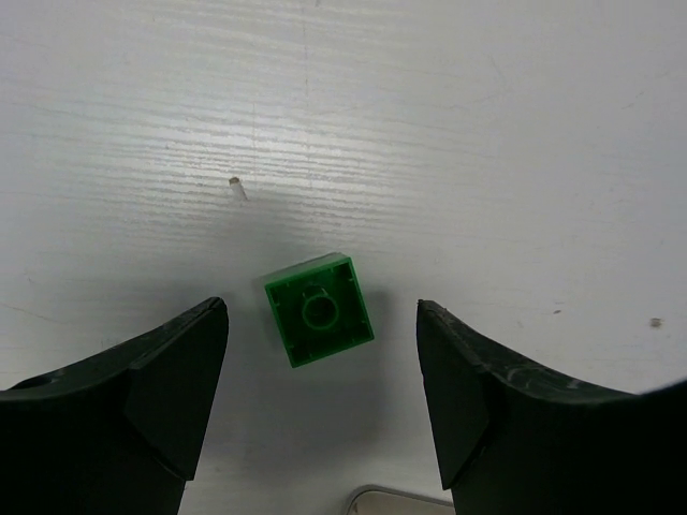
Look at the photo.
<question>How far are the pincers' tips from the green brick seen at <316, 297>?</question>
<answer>0.005 m</answer>
